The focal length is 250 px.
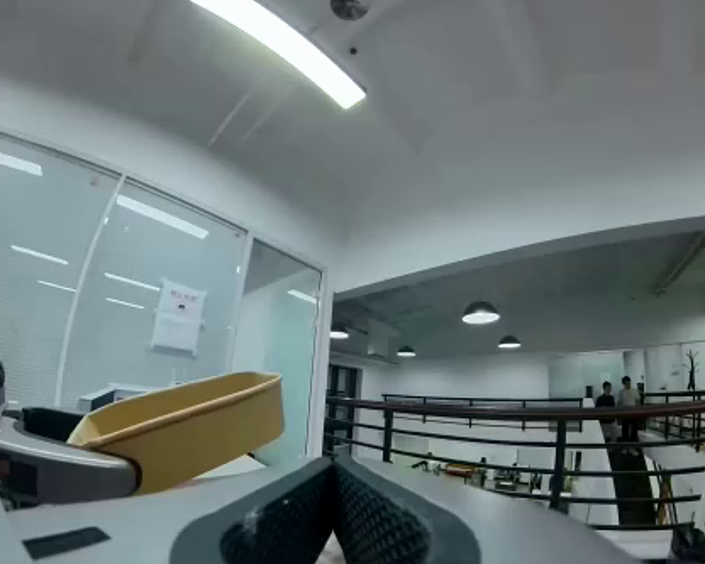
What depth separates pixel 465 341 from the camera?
590.7 centimetres

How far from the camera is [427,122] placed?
252.0 centimetres

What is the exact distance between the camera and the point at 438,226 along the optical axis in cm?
222.1

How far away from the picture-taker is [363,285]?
8.334ft

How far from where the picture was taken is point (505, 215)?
184.0cm

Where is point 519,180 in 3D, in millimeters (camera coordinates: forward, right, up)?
(1861, 1323, 851)

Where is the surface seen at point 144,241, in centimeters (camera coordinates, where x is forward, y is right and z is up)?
(146.9, -140.2, 33.4)

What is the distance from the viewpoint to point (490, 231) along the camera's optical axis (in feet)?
6.18

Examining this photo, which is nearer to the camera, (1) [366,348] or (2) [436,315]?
(1) [366,348]

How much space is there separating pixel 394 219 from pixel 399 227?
13.9cm

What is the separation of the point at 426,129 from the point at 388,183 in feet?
2.33

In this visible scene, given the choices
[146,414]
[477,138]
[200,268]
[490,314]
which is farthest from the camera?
[490,314]

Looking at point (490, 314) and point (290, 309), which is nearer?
point (290, 309)

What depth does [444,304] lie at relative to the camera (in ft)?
18.53

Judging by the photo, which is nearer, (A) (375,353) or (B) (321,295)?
(B) (321,295)

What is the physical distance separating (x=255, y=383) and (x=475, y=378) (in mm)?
6624

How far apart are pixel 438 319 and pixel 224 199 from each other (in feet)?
18.64

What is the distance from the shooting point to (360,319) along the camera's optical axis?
545.9cm

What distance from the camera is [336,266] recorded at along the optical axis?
2.88 metres

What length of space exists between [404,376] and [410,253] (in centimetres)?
525.2

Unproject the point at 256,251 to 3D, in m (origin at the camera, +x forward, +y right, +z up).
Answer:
(2.202, -0.840, 0.287)

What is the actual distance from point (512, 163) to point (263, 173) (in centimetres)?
222.0

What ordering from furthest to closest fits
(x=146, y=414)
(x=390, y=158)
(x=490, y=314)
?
(x=490, y=314), (x=390, y=158), (x=146, y=414)
